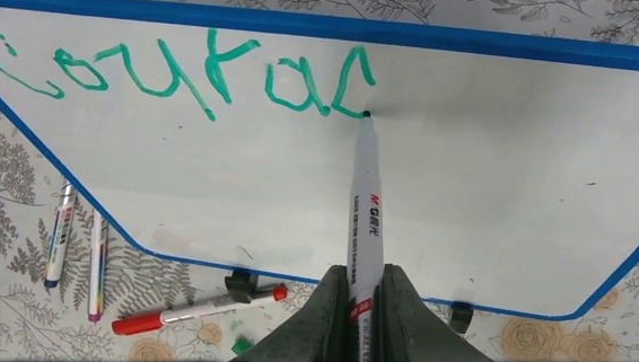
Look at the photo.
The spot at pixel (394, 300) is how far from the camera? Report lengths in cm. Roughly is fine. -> The spot at pixel (394, 300) sits about 11cm away.
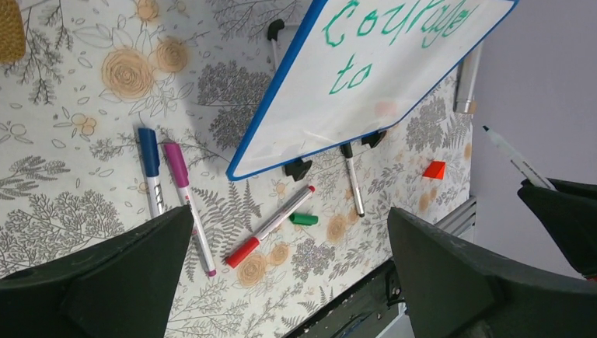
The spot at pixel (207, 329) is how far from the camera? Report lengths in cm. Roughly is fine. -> The spot at pixel (207, 329) sits about 35cm away.
